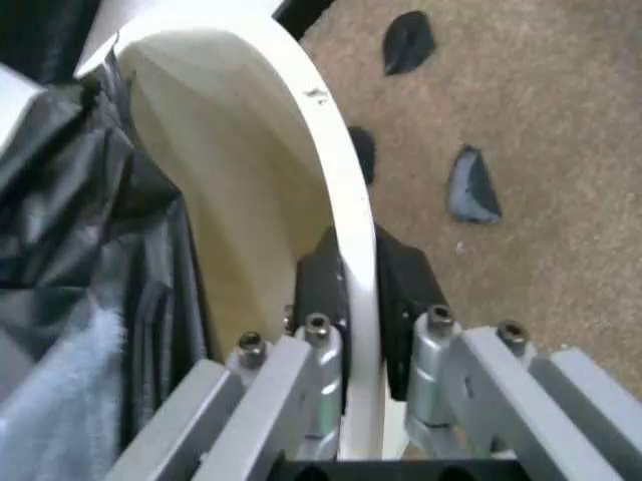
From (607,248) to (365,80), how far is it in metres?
0.288

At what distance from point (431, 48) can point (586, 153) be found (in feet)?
0.600

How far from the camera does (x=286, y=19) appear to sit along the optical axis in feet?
1.512

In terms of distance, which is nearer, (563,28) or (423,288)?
(423,288)

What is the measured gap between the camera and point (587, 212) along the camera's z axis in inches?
11.65

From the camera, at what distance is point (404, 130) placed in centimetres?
38.8

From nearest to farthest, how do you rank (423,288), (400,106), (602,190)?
1. (423,288)
2. (602,190)
3. (400,106)

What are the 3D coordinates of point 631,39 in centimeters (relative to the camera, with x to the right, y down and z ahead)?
(29.8, -14.5, 30.6)

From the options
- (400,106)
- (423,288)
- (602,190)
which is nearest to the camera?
(423,288)

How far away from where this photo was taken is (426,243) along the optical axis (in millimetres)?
355

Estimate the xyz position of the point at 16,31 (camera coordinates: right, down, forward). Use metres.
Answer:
(-0.270, -0.142, 0.289)

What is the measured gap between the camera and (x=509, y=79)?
1.135 ft

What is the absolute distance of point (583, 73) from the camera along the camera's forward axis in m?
0.317

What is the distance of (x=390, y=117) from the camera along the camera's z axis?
398mm

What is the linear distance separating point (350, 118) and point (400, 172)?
9.0 cm

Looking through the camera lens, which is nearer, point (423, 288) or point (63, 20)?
point (423, 288)

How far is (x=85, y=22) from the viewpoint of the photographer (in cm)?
31.9

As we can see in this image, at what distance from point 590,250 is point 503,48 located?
18.2 centimetres

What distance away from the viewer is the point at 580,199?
300mm

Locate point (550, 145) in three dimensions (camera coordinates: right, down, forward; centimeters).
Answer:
(23.1, -7.2, 31.9)

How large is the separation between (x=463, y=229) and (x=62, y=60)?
16.69 inches

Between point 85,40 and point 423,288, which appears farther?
point 85,40

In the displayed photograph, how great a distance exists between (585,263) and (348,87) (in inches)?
11.73
